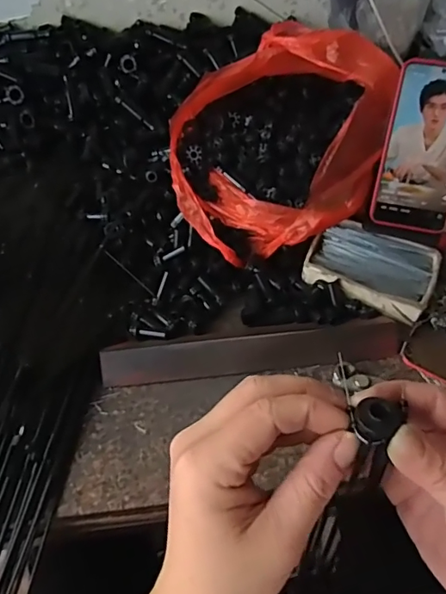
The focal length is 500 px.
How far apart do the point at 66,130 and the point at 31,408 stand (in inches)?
15.11

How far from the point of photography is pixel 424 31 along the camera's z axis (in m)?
0.698

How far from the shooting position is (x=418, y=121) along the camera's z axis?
1.607ft

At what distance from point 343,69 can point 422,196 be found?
157 millimetres

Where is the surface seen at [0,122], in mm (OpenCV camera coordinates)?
(-303, -238, 663)

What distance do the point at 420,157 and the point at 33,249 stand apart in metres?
0.413

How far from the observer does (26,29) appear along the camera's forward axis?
70.7 cm

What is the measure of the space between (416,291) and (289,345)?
5.96 inches

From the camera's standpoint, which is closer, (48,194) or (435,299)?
(435,299)

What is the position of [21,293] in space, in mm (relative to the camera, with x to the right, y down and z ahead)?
(-202, -4, 501)

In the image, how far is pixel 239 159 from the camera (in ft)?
1.798

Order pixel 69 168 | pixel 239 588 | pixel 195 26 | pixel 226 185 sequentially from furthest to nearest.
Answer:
1. pixel 195 26
2. pixel 69 168
3. pixel 226 185
4. pixel 239 588

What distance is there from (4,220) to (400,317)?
44.3cm

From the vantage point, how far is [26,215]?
0.566 metres

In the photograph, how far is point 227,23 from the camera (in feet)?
2.463

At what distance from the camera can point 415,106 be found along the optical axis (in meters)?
0.487

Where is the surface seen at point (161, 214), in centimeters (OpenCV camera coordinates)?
(-7.0, -9.4, 56.4)

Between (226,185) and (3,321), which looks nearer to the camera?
(3,321)

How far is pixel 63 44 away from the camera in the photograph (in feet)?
2.312

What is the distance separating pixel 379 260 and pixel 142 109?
15.13 inches

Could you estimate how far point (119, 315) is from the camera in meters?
0.510

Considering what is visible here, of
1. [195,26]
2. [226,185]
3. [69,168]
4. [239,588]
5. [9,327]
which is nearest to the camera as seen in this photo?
[239,588]

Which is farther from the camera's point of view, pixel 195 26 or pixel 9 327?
pixel 195 26
